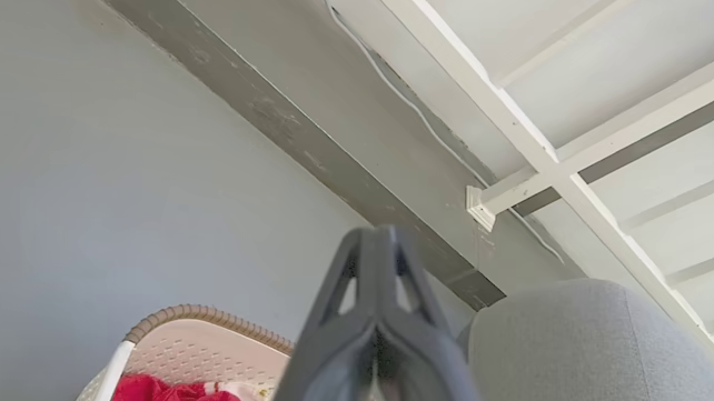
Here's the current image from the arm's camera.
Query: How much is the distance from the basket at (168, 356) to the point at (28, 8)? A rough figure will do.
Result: 43 centimetres
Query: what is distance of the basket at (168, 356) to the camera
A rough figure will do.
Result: 46 centimetres
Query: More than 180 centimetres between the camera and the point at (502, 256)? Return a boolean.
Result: false
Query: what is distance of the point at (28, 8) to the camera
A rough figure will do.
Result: 60 centimetres
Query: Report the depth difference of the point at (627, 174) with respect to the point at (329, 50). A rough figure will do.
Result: 21 centimetres
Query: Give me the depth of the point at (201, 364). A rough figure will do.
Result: 48 centimetres
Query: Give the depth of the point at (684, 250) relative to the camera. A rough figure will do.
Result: 105 centimetres
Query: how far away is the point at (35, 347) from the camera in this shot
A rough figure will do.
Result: 45 centimetres
